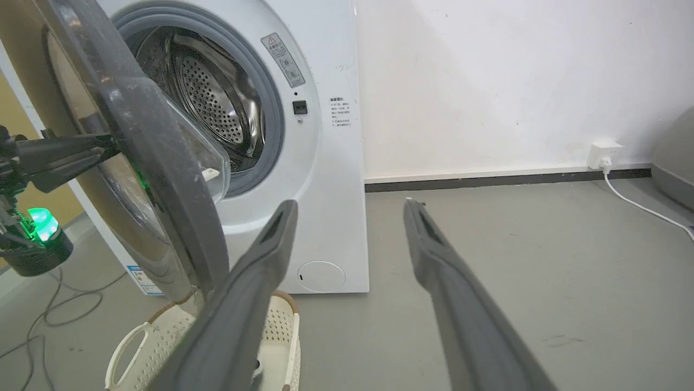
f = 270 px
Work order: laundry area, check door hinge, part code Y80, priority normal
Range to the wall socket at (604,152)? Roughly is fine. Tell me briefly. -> Measured from the camera, the wall socket at (604,152) is 951 millimetres away.
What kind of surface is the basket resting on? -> A plain grey floor
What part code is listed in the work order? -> The part code listed is Y80.
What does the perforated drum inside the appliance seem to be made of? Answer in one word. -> Metal
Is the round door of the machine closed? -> No, it's open.
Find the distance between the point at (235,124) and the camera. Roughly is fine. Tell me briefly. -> The distance from the camera to the point at (235,124) is 866 millimetres.
